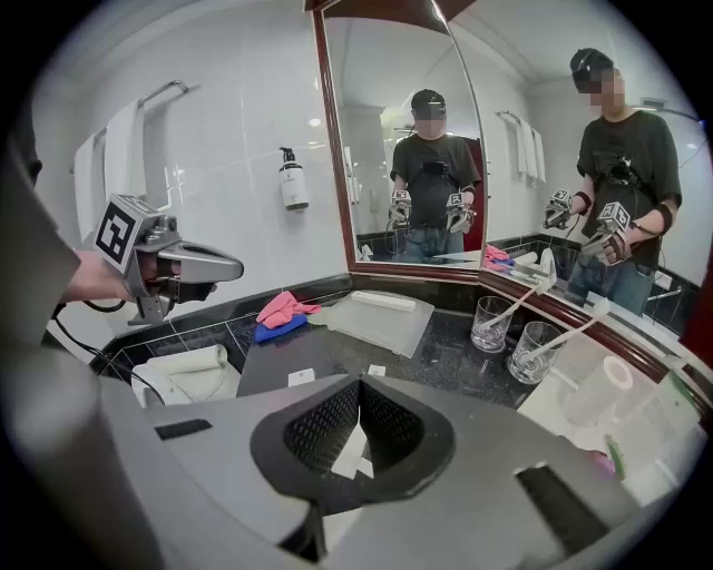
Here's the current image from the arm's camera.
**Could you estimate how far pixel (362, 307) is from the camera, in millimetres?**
460 millimetres.

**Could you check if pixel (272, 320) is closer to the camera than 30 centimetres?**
No

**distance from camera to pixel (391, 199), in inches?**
I'd say 16.0 inches.

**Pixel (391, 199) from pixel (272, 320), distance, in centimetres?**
About 47.1 centimetres.

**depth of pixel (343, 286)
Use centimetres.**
Close to 58.3 centimetres.

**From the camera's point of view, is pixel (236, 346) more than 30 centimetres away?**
Yes

